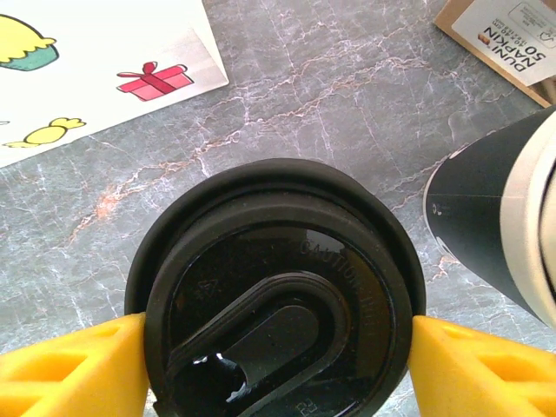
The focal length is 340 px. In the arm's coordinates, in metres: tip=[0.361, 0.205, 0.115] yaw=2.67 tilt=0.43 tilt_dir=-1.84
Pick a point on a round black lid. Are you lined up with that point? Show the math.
Round black lid: pixel (278, 287)
Going straight down, the gripper lands at: (282, 333)
Offset right in the image ≈ 0.000 m
Offset up in the image ≈ 0.016 m
Image right, in the arm's axes = (cos(yaw), sin(yaw)) = (cos(2.67), sin(2.67)) = (-0.891, 0.454)
Image up, in the arm's axes = (-sin(yaw), cos(yaw)) = (-0.454, -0.891)
Move = offset right × image right + offset up × image up = 0.000 × (-0.891, 0.454) + 0.016 × (-0.454, -0.891) = (-0.007, -0.014) m
New position = tip + move = (0.361, 0.205) + (-0.007, -0.014) = (0.354, 0.191) m
Length of the move = √((-0.007)² + (-0.014)²) = 0.016 m
Lined up (within 0.02 m)? 0.016 < 0.02, so yes
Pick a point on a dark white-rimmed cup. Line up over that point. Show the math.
Dark white-rimmed cup: pixel (499, 217)
Going straight down, the gripper lands at: (282, 333)
Offset right in the image ≈ 0.061 m
Offset up in the image ≈ 0.031 m
Image right, in the arm's axes = (cos(yaw), sin(yaw)) = (cos(2.67), sin(2.67)) = (-0.891, 0.454)
Image up, in the arm's axes = (-sin(yaw), cos(yaw)) = (-0.454, -0.891)
Move = offset right × image right + offset up × image up = 0.061 × (-0.891, 0.454) + 0.031 × (-0.454, -0.891) = (-0.068, 0.000) m
New position = tip + move = (0.361, 0.205) + (-0.068, 0.000) = (0.293, 0.205) m
Length of the move = √((-0.068)² + 0.000²) = 0.068 m
Lined up before the move (within 0.02 m)? 0.068 ≥ 0.02, so no
